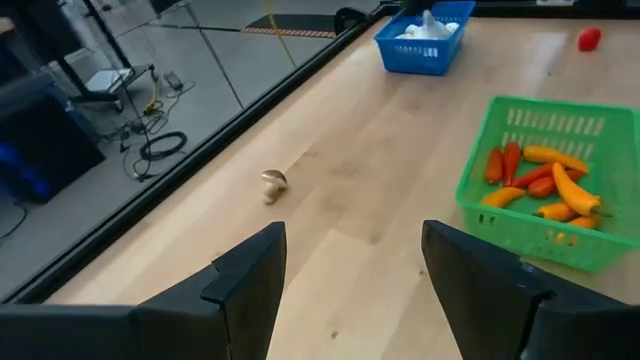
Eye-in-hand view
**Question:** Give the fingertip-relative position of the blue basket @ (x=414, y=56), gripper frame.
**Answer:** right by 121 millimetres / up by 69 millimetres / forward by 407 millimetres

**Question:** Robot, is the white mushroom @ (x=276, y=185) under 200 millimetres from your finger tips?
**Answer:** no

